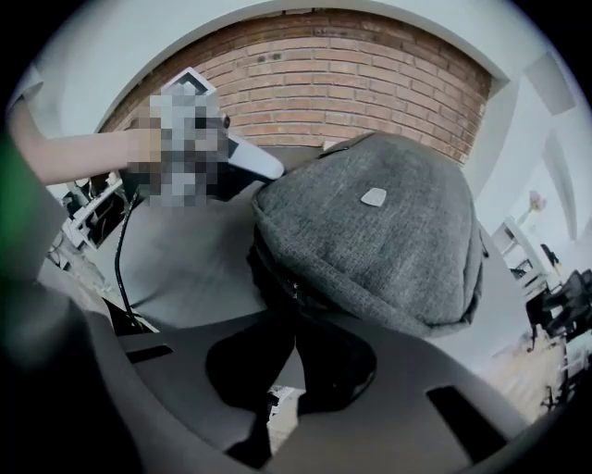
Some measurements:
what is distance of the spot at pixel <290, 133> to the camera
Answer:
It's roughly 60.1 cm from the lens.
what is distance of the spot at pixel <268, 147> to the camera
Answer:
It's roughly 65.0 cm from the lens.
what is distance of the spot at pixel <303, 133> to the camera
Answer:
It's roughly 59.1 cm from the lens.
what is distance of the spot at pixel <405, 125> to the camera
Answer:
It's roughly 44.3 cm from the lens.
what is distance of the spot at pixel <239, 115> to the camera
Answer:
It's roughly 55.3 cm from the lens.
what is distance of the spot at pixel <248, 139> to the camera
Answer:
It's roughly 64.6 cm from the lens.
